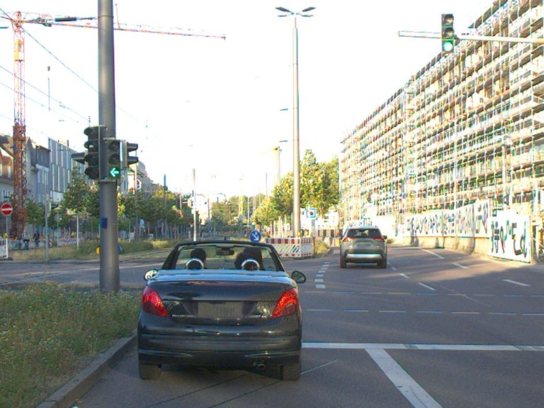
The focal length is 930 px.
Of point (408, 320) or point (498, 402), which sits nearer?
point (498, 402)

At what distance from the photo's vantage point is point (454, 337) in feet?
43.6

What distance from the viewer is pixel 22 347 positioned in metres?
9.25

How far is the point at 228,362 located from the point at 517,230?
3703cm

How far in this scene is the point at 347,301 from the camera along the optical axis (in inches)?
767

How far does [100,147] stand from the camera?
1969cm

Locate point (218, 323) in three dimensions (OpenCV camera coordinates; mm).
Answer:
(-524, 1101, 8975)

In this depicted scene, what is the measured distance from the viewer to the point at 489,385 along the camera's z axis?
9.19 meters

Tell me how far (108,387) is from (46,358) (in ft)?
2.78

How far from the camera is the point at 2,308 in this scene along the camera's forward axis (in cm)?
1325

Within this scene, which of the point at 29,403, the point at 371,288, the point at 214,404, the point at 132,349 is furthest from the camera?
the point at 371,288

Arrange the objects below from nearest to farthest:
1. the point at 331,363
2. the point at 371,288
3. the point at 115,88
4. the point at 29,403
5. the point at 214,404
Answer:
the point at 29,403
the point at 214,404
the point at 331,363
the point at 115,88
the point at 371,288

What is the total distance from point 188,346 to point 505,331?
267 inches

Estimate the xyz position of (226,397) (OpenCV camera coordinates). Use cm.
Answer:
(-41, 165, 828)

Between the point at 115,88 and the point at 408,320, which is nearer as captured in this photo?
the point at 408,320

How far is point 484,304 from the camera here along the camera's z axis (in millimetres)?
19218

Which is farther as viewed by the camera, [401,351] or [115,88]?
[115,88]

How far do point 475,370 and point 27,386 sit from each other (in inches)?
196

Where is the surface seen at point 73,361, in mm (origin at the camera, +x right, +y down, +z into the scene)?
(-1965, 1483, 9137)

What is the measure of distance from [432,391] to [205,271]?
2563mm

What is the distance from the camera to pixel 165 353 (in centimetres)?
885

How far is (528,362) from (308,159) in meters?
42.8

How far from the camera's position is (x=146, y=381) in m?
9.35
